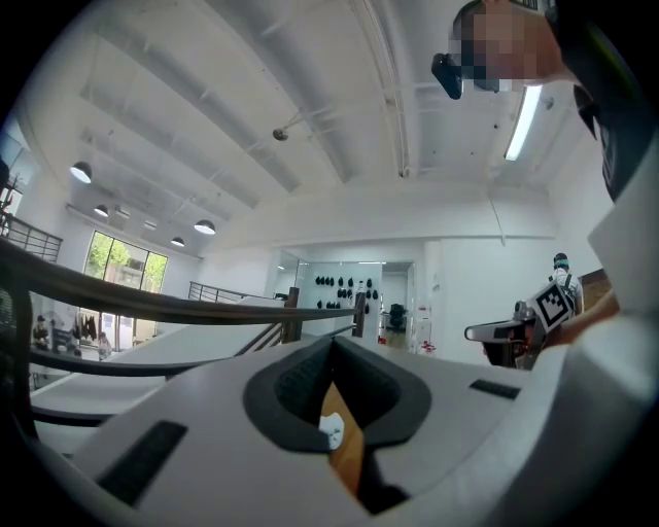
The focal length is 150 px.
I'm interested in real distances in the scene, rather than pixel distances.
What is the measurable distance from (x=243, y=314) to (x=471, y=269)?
105.09 inches

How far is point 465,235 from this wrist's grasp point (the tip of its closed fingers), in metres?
2.733

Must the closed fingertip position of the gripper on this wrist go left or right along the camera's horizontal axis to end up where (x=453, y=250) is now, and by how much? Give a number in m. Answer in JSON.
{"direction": "right", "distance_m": 1.832}

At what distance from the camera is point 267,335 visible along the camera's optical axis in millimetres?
2435

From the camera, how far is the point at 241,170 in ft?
10.052

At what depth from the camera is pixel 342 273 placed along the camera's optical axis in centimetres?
470.0

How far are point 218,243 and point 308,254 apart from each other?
3301mm

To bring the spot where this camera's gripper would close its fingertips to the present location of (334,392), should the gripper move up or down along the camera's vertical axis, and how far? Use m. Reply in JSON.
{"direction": "down", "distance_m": 0.459}

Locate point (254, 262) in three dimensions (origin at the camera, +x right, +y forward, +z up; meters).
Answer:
(-1.989, 3.857, -0.066)

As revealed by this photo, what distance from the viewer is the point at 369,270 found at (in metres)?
4.381

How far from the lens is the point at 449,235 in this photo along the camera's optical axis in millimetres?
1995

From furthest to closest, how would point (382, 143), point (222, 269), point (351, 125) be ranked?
point (222, 269) → point (382, 143) → point (351, 125)

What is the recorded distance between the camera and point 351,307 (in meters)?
4.272

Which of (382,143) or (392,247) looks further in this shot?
(392,247)

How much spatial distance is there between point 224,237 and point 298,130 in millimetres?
4289

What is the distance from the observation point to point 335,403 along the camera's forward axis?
16.39 inches

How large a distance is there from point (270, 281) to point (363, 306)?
2.439 m

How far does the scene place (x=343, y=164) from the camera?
9.289 feet

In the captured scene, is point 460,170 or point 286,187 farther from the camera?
point 286,187

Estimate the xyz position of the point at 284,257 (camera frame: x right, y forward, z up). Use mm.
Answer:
(-1403, 4670, 83)

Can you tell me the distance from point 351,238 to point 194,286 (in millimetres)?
6541

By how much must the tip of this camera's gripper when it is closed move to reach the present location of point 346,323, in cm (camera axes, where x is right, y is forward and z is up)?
(43.9, 393.7, -168.1)

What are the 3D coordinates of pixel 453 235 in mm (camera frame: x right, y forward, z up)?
(1865, 1965, 384)

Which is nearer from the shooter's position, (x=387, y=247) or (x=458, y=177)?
(x=458, y=177)

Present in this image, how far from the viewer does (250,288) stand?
368.5 centimetres

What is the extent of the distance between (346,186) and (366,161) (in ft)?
2.213

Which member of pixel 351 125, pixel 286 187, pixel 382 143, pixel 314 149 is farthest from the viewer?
pixel 286 187
